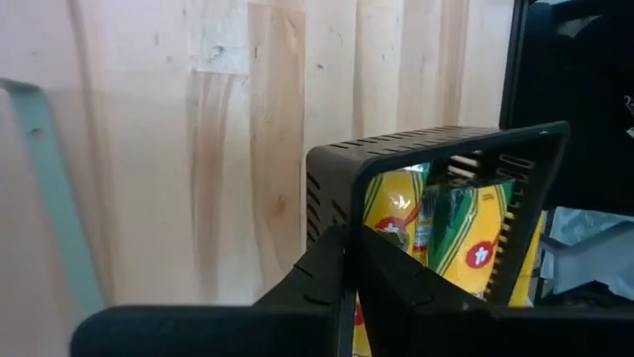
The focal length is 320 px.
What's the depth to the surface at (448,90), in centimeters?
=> 31.1
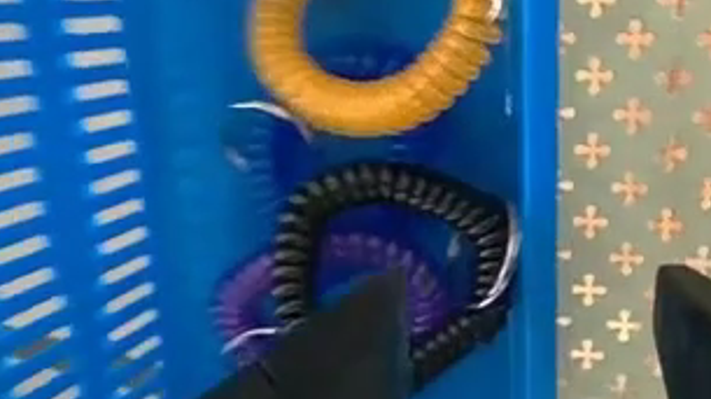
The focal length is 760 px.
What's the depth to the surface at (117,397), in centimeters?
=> 18.6
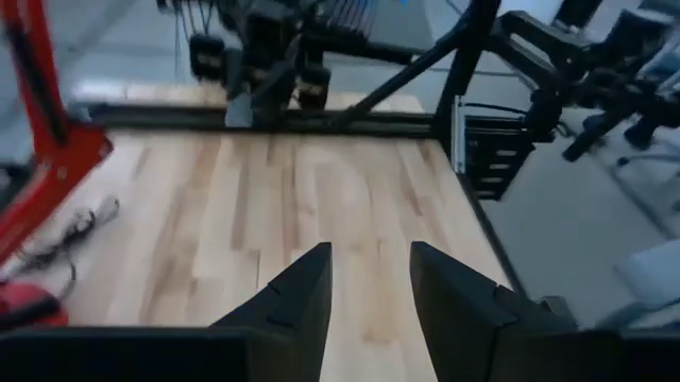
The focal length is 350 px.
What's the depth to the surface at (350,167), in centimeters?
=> 65.7
